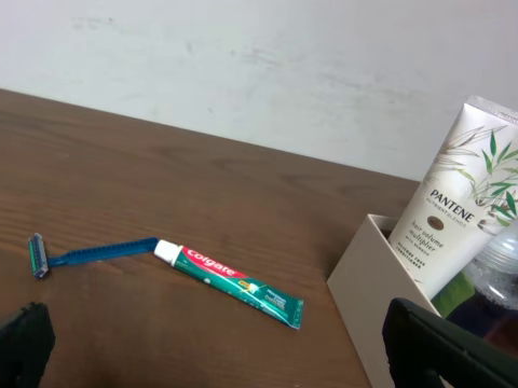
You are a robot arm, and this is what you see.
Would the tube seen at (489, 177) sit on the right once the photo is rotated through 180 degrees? no
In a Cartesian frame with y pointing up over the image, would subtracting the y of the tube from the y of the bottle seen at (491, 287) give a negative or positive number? negative
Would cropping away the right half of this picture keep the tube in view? no
